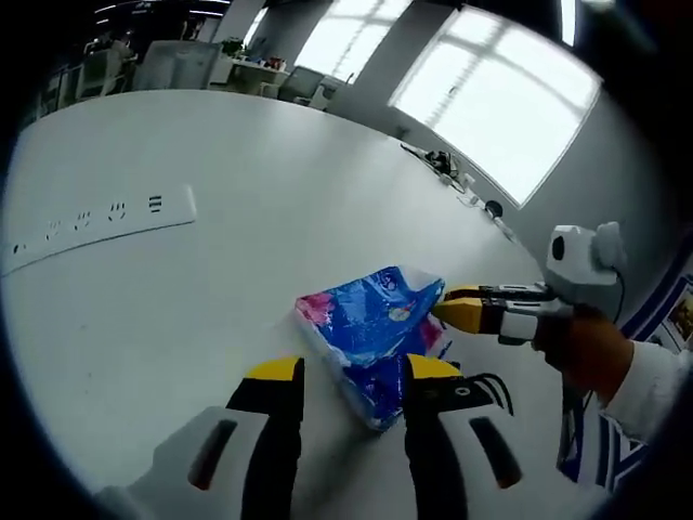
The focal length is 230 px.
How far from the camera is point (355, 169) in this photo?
434mm

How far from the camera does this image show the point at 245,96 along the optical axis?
0.513 m

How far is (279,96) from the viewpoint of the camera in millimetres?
2078

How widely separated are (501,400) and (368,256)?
24.3 centimetres

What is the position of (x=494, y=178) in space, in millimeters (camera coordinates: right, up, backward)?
(1240, 696, -1645)

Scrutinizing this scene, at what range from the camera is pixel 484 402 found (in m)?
0.060

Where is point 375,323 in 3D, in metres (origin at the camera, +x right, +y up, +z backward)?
(0.016, -0.049, -0.164)

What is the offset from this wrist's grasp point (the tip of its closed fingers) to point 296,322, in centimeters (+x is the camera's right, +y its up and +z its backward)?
(-3.8, 0.4, -3.0)

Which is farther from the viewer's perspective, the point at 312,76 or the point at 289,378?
the point at 312,76

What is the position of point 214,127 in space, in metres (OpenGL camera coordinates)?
(-0.241, 0.226, -0.294)

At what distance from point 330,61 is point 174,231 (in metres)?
3.743

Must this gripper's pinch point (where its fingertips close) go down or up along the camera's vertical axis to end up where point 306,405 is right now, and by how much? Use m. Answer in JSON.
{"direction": "down", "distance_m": 0.040}

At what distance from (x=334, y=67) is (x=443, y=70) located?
5.585 ft

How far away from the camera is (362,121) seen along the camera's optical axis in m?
2.383

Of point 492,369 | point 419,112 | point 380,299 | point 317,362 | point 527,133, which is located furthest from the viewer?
point 419,112

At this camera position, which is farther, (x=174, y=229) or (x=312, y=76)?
(x=312, y=76)

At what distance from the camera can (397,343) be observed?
145 mm

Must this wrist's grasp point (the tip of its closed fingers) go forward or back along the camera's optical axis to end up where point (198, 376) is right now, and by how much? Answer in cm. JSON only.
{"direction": "back", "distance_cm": 3.0}

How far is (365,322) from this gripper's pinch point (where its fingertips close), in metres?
0.041

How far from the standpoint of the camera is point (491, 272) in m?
0.442

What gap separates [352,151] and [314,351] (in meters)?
0.500

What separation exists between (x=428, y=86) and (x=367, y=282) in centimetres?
251.9

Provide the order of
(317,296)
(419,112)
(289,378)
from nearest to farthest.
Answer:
(289,378) → (317,296) → (419,112)

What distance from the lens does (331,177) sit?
0.351 m

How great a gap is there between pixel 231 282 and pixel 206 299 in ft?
0.080

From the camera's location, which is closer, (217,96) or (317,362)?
(317,362)

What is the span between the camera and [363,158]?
0.516 meters
